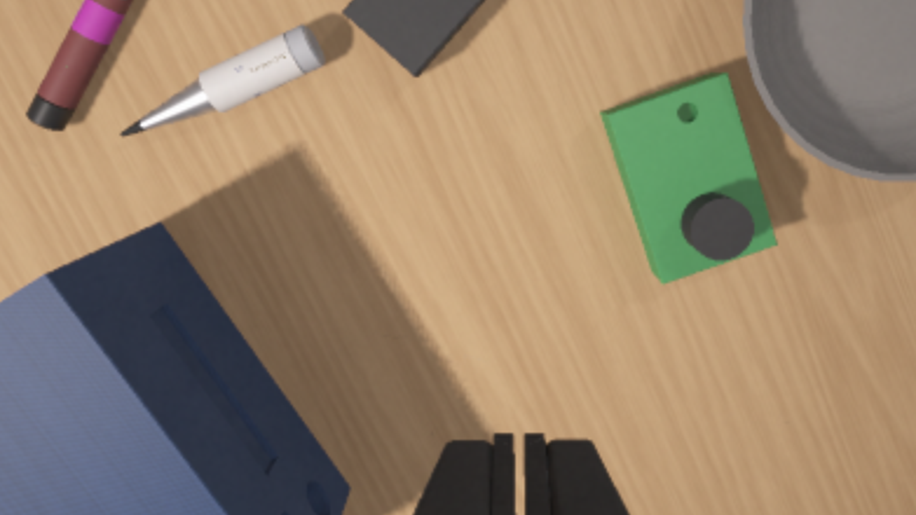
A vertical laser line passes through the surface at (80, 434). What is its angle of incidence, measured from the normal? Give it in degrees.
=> 0°.
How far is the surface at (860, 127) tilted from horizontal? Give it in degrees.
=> 35°.
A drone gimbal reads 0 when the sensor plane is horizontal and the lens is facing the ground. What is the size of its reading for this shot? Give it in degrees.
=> 15°.
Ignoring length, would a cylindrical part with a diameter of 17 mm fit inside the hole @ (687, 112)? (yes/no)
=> No.
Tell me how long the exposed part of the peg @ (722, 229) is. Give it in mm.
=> 14 mm.
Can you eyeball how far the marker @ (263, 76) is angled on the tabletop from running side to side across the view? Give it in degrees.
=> 25°.
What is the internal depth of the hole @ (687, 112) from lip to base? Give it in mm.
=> 7 mm.
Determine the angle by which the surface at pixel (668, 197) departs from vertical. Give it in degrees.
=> 90°.
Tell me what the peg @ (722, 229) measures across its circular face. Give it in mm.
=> 24 mm.
